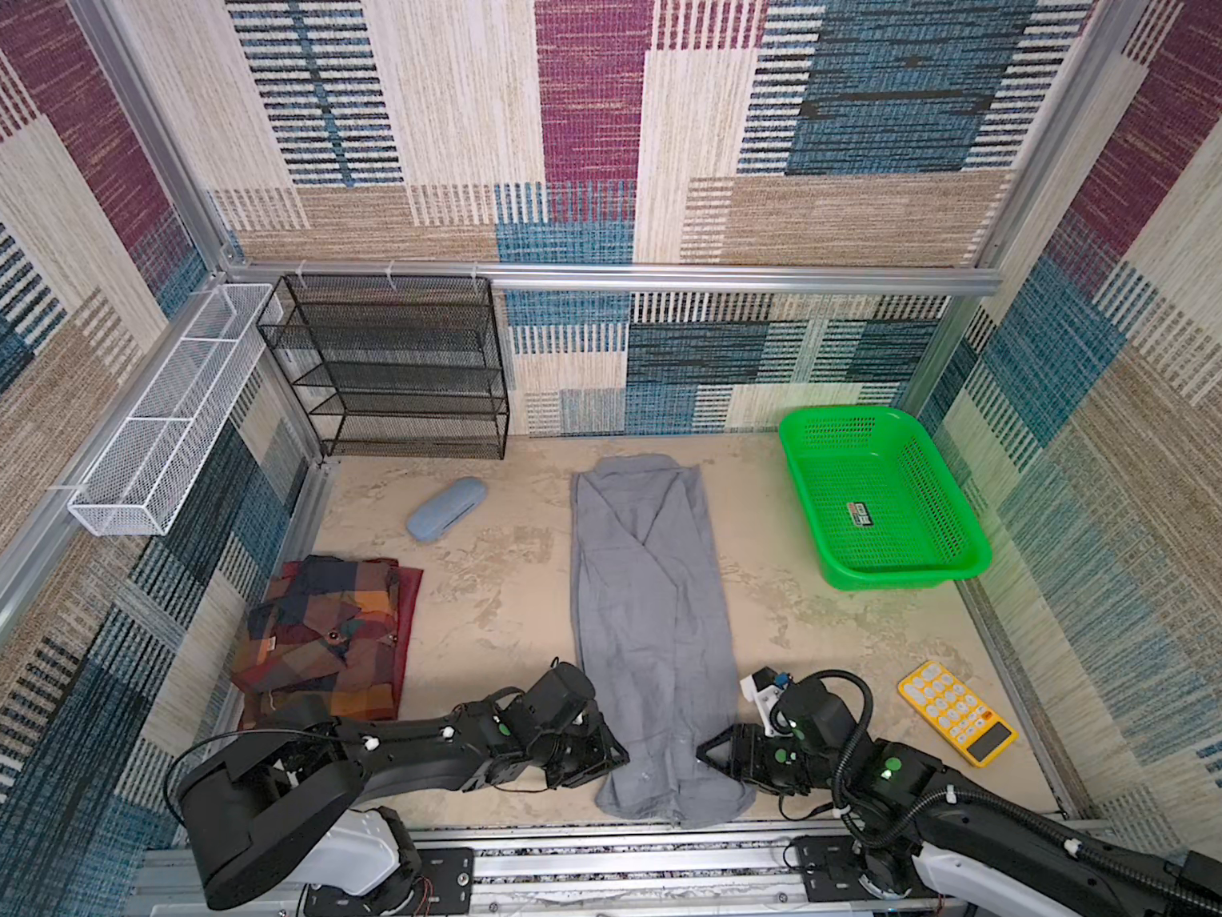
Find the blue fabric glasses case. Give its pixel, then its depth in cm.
(461, 497), 111.3 cm
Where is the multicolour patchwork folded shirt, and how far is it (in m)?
(276, 628), 0.919 m
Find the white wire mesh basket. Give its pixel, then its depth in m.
(140, 477), 0.720 m
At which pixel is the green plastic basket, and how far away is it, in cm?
(880, 510), 111.5 cm
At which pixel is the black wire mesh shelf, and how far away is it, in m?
(383, 367), 1.138 m
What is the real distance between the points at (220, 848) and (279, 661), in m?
0.503
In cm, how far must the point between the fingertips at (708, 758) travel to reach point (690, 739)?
3.3
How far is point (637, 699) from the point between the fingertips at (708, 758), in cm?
12.4
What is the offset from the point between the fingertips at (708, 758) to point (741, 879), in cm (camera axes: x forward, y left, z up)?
-6.6, -2.9, -12.3
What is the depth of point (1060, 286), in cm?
84.0
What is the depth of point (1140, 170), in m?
0.714
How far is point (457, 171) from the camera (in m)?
0.857
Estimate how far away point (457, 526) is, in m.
1.094
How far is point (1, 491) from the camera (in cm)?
59.3
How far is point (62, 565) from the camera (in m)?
0.663
